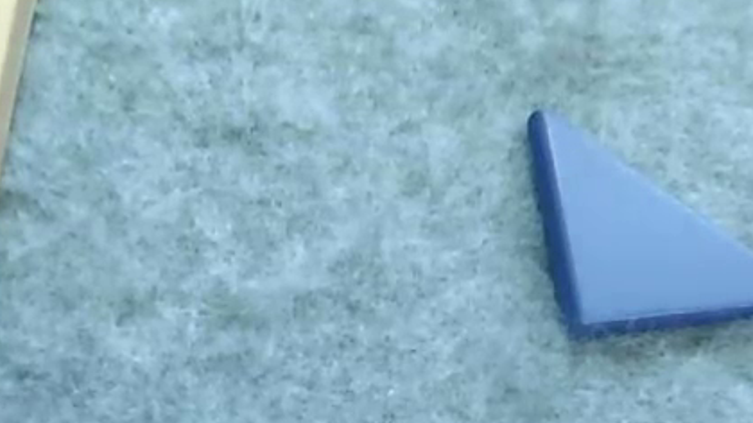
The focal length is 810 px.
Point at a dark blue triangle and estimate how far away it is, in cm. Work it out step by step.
Position in the image: (639, 239)
Endpoints: (585, 338), (678, 203)
Size in pixels = sqrt((678 - 585)^2 + (338 - 203)^2) = 164 px
True size: about 3.3 cm
Distance from the camera = focal length * true size / size in pixels = 810 * 3.3 / 164 = 16.3 cm
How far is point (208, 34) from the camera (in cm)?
17.0
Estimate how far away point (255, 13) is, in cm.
17.2
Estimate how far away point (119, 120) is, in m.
0.164
